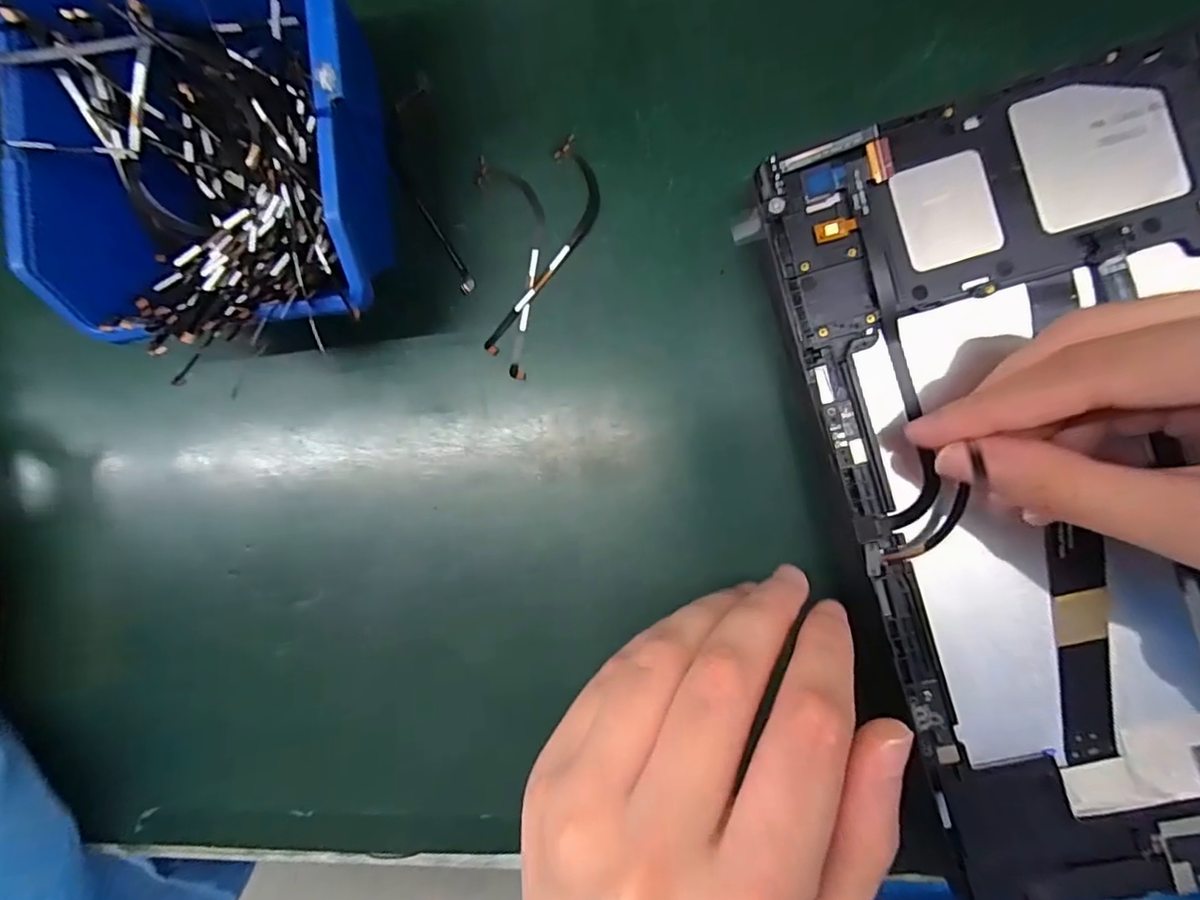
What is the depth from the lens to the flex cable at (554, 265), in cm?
21.3
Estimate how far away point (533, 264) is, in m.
0.214
